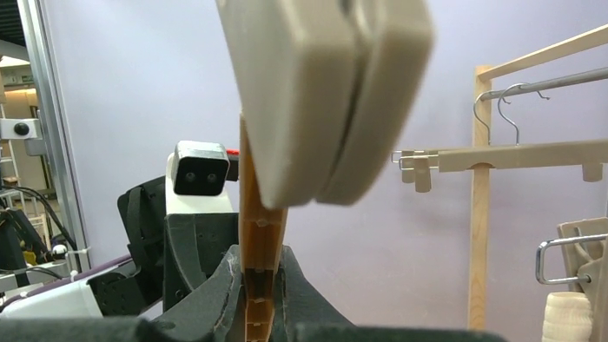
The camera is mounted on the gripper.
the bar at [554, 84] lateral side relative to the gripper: Right
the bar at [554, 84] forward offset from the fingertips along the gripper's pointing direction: 25.8 centimeters
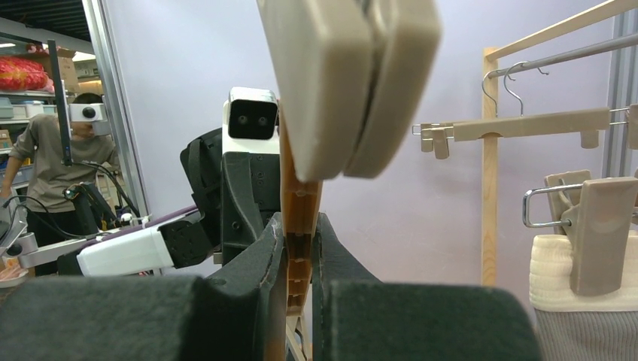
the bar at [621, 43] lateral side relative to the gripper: Right
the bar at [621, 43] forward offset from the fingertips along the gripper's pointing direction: 18.7 centimeters
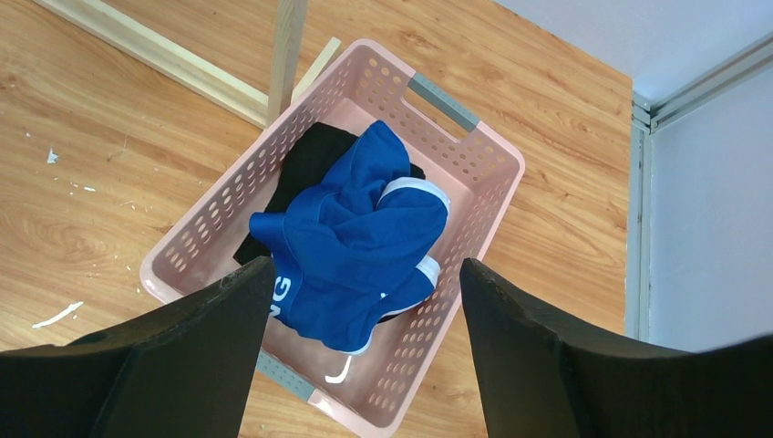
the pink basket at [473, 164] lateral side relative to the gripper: Right
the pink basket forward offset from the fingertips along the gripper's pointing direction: 24.0 centimeters
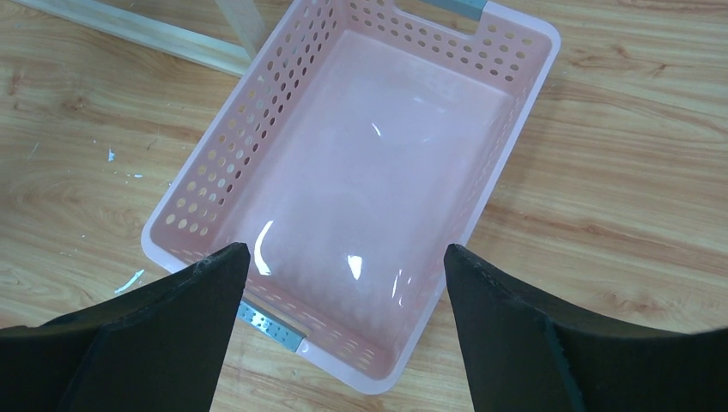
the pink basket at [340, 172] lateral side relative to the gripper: Left
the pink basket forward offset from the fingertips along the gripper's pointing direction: 16.9 centimeters
